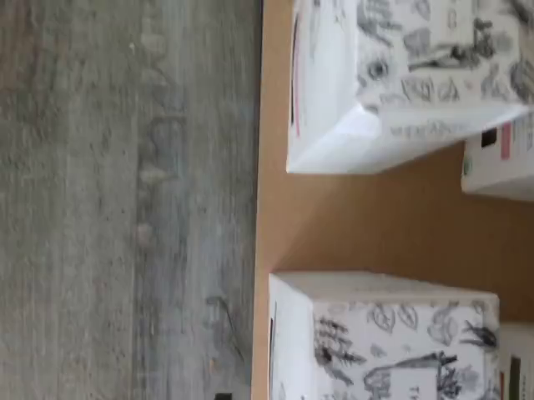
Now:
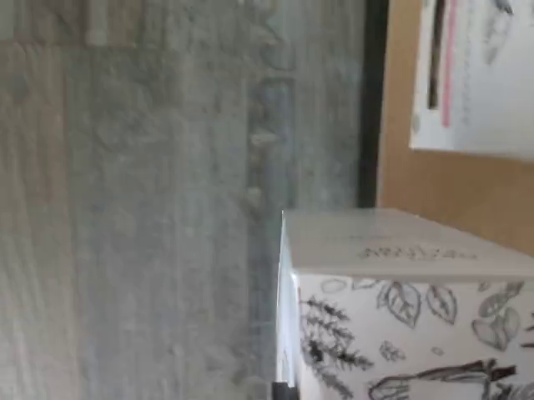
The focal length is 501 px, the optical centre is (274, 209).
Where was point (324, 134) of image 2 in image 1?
[216, 172]
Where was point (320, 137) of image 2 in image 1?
[212, 175]
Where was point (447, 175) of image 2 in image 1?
[324, 200]
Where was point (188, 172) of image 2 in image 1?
[73, 208]
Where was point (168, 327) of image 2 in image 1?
[41, 378]
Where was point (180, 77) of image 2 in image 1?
[69, 113]
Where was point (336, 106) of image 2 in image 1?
[228, 145]
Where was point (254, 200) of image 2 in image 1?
[144, 236]
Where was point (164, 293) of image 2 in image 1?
[39, 339]
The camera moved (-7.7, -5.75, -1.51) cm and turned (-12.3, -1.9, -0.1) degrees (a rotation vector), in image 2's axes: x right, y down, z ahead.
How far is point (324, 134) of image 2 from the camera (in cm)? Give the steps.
Same point in image 1: (216, 172)
Lens distortion: small
Without the rotation = (216, 172) rotated by (12.3, 1.9, 0.1) degrees = (231, 61)
Disparity in x = 231 − 324 = -93 px
Pixels from centre = 231 − 274 = -43 px
Depth = (focal length × move right − pixels from centre × move ahead) ÷ disparity = (501 × (-7.7) − (-43) × (-1.51)) ÷ (-93) = (-3857.7 − 64.93) ÷ (-93) = -3922.63 ÷ (-93) = 42.2 cm
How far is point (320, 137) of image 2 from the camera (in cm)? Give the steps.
Same point in image 1: (212, 175)
Lens distortion: small
Without the rotation = (212, 175) rotated by (12.3, 1.9, 0.1) degrees = (227, 64)
Disparity in x = 227 − 320 = -93 px
Pixels from centre = 227 − 274 = -47 px
Depth = (focal length × move right − pixels from centre × move ahead) ÷ disparity = (501 × (-7.7) − (-47) × (-1.51)) ÷ (-93) = (-3857.7 − 70.97) ÷ (-93) = -3928.67 ÷ (-93) = 42.2 cm
